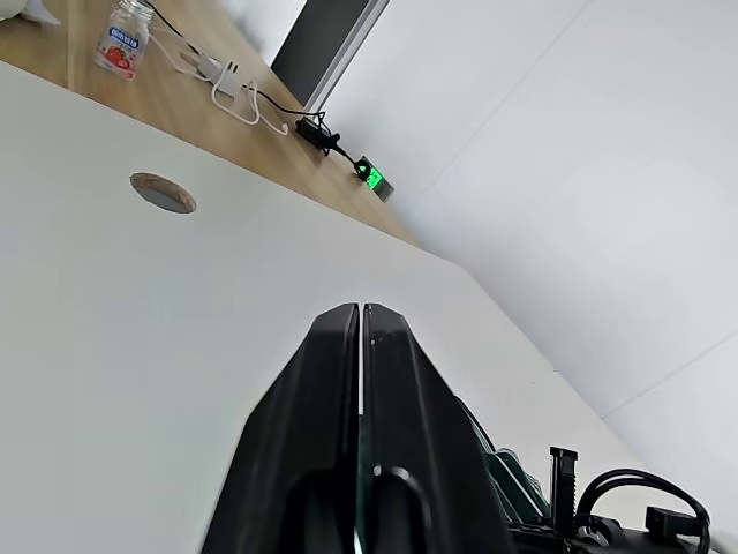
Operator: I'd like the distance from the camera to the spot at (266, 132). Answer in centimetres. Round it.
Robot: 59 cm
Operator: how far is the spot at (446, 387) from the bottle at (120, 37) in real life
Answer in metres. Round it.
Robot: 0.52 m
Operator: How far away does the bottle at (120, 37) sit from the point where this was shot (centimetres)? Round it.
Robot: 37 cm
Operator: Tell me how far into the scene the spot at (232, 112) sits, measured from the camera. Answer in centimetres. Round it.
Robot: 54 cm
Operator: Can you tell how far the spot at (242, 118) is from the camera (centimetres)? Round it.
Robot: 55 cm
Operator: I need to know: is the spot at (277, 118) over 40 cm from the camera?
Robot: Yep
